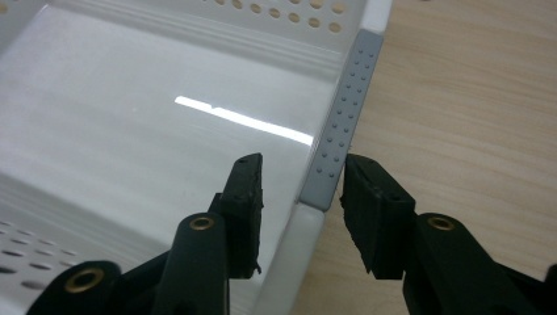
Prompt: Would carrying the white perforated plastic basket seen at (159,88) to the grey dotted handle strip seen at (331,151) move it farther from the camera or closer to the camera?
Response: Closer.

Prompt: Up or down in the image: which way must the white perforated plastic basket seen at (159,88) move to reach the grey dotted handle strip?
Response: Down.

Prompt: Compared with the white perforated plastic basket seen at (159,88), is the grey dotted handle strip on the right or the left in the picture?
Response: Right.

